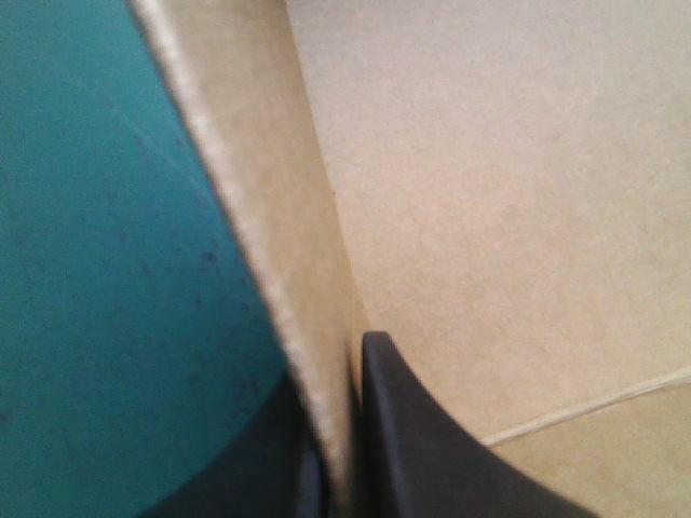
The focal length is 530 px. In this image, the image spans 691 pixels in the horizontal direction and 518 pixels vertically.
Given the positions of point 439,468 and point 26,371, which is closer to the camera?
point 439,468

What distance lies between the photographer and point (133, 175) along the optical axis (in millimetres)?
231

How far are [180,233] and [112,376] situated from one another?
0.218 feet

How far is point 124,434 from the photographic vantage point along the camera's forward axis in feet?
0.744

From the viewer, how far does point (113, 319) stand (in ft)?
0.750

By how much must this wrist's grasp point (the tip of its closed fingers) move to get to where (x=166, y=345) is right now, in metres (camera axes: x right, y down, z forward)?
(-0.076, 0.017, 0.108)

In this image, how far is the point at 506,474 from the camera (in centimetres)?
6.6

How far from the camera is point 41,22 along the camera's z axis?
0.769ft

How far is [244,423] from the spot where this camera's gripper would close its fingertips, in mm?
124

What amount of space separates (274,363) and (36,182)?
12.8cm

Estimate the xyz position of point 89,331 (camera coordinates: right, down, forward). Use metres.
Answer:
(-0.107, 0.042, 0.229)

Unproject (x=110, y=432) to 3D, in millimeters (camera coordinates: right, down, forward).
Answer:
(-97, 84, 227)

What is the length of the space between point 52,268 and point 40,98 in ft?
0.241

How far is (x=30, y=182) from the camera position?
232 millimetres

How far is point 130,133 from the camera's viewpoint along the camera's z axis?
0.761 feet

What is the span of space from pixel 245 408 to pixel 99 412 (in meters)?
0.061

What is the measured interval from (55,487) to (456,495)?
0.226 m

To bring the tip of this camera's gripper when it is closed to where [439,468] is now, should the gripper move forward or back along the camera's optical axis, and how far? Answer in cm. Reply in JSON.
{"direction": "back", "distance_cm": 5.3}

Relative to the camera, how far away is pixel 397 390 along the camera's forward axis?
0.090 m

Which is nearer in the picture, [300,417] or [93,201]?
[300,417]

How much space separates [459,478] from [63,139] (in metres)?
0.226

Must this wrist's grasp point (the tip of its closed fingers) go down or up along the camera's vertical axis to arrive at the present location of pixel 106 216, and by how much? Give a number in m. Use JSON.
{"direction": "up", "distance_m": 0.039}

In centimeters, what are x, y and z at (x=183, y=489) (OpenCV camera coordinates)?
(-1.9, 3.1, 6.6)

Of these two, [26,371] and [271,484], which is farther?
[26,371]

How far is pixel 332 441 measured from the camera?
0.263ft
